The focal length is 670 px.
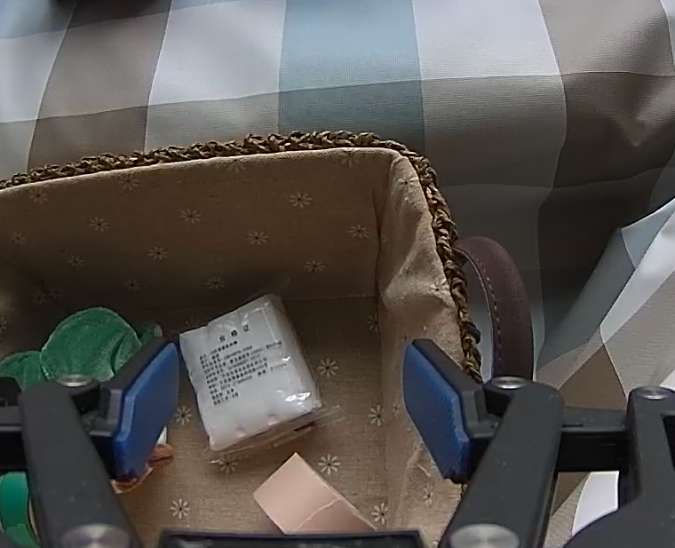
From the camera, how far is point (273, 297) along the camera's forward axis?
30.5 cm

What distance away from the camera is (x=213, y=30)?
0.306m

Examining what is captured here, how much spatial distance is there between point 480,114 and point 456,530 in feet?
0.760

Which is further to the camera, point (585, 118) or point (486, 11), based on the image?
point (486, 11)

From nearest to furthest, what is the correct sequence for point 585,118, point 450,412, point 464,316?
point 450,412 → point 464,316 → point 585,118

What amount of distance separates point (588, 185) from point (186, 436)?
221 mm

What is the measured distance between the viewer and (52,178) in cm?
27.6

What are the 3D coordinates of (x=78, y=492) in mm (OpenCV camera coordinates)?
(-30, 27, 72)

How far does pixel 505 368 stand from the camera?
0.630ft

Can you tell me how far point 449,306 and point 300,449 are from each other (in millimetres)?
113

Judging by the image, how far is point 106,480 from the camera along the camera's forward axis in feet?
0.250

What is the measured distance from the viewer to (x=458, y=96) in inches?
10.82

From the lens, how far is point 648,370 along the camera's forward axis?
206 millimetres

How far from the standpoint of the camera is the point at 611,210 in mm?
299

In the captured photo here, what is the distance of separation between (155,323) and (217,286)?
40mm

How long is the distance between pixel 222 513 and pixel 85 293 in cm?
13.5

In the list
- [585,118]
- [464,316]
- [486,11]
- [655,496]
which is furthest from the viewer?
[486,11]

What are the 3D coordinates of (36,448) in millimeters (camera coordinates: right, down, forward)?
(-40, 25, 82)

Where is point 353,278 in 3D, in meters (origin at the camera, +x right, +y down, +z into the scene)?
(0.007, 0.002, 0.315)

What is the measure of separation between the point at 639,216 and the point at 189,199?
8.25 inches

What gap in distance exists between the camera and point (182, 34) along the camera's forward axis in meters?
0.310

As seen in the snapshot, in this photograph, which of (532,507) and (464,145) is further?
(464,145)

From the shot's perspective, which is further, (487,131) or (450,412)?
(487,131)
